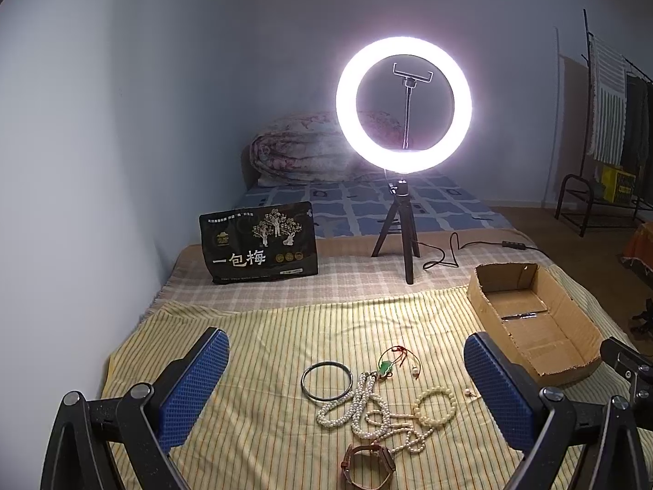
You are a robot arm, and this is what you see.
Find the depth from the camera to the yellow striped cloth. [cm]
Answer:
39.2 centimetres
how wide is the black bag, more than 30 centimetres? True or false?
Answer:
false
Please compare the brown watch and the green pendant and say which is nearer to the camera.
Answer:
the brown watch
